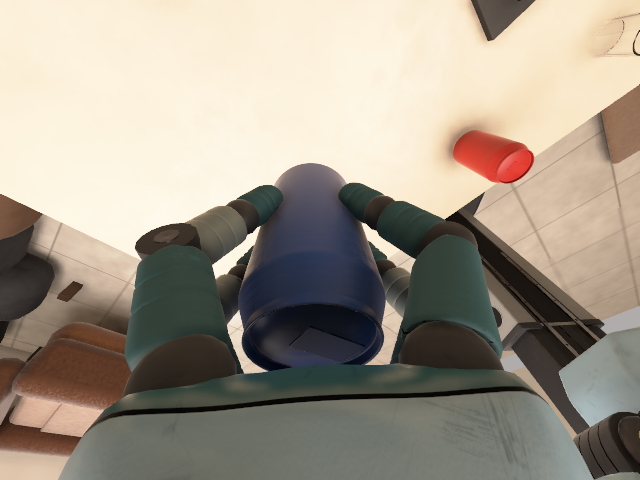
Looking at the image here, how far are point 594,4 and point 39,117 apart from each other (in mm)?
825

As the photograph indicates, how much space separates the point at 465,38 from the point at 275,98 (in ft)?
0.94

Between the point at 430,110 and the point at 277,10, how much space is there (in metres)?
0.27

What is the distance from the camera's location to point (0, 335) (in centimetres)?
167.7

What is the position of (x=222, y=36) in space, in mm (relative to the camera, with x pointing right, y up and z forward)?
(-133, 278, 307)

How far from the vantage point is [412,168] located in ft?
1.41

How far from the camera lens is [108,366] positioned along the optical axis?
1.38 meters

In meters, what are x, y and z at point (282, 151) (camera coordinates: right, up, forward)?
(-0.067, 0.157, 0.399)

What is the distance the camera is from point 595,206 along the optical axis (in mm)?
1442

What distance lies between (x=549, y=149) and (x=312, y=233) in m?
1.74

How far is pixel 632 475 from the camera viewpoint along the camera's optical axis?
22.9 centimetres

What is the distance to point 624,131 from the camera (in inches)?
44.11

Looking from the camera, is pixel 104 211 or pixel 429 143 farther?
pixel 104 211

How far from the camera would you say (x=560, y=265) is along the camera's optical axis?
68.88 inches

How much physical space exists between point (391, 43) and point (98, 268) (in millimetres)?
2066

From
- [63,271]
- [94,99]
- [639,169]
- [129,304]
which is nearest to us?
[94,99]

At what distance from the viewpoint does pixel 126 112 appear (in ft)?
1.16

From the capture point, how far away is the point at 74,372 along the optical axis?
1.27 metres

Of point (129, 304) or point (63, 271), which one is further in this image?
point (129, 304)

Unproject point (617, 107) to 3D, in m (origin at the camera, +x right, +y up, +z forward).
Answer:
(1.395, 0.621, 1.054)

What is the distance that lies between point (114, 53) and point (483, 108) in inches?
22.17

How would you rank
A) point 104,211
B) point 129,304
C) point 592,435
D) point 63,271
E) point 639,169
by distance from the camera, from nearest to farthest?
1. point 592,435
2. point 104,211
3. point 639,169
4. point 63,271
5. point 129,304

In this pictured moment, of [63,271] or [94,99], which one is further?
[63,271]
